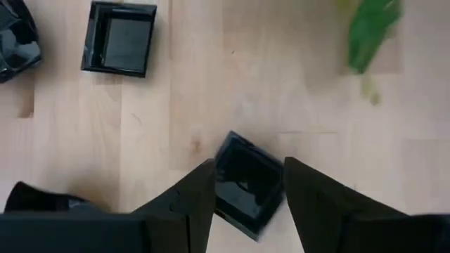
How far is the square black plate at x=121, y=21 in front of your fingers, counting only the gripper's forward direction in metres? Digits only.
0.132
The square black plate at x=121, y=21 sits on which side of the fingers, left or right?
left
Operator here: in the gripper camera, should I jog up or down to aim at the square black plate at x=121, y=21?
up
